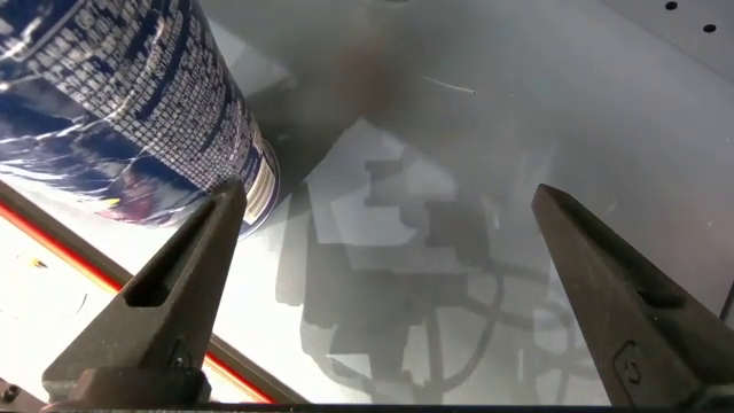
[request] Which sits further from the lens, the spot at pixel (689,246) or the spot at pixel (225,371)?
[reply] spot at pixel (689,246)
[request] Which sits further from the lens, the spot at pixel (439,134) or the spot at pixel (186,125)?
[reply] spot at pixel (439,134)
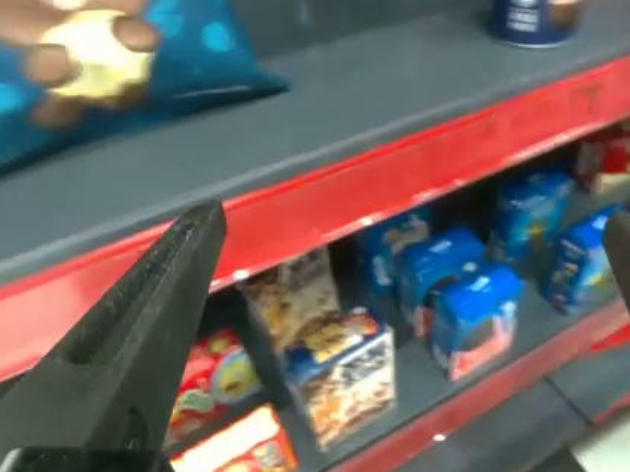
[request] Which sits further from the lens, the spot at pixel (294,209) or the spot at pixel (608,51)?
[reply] spot at pixel (608,51)
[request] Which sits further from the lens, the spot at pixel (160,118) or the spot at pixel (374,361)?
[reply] spot at pixel (374,361)
